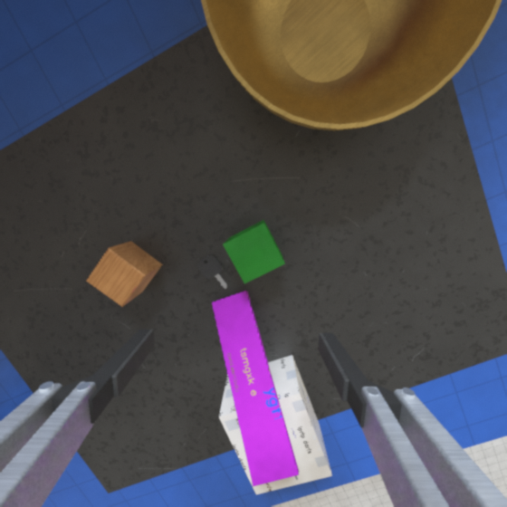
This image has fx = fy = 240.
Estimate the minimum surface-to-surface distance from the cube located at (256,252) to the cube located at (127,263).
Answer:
8.0cm.
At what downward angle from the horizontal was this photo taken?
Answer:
78°.
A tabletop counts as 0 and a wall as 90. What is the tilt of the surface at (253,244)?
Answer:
0°.
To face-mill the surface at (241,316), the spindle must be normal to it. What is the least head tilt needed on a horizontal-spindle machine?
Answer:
58°.
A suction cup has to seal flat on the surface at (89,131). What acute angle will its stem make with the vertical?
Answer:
0°.
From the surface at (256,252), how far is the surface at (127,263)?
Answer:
12.1cm.
